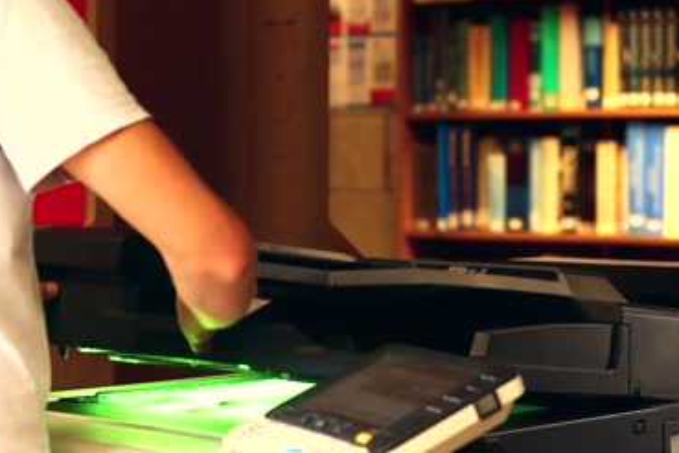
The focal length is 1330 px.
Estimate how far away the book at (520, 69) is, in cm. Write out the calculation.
Opposite edges: (519, 17), (519, 109)
Real size ≈ 27.9 cm
Size in the image = 109 − 17 = 92 px
Depth = focal length × real size ÷ size in the image = 1330 × 27.9 ÷ 92 = 403.3 cm
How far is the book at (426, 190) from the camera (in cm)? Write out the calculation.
Opposite edges: (425, 142), (424, 228)
Real size ≈ 27.1 cm
Size in the image = √((425 − 424)² + (228 − 142)²) = 86 px
Depth = focal length × real size ÷ size in the image = 1330 × 27.1 ÷ 86 = 419.1 cm
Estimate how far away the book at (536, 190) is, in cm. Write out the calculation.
Opposite edges: (535, 137), (534, 231)
Real size ≈ 28.1 cm
Size in the image = √((535 − 534)² + (231 − 137)²) = 94 px
Depth = focal length × real size ÷ size in the image = 1330 × 28.1 ÷ 94 = 397.6 cm
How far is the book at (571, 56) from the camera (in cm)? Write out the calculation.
Opposite edges: (571, 2), (571, 110)
Real size ≈ 31.8 cm
Size in the image = 110 − 2 = 108 px
Depth = focal length × real size ÷ size in the image = 1330 × 31.8 ÷ 108 = 391.6 cm
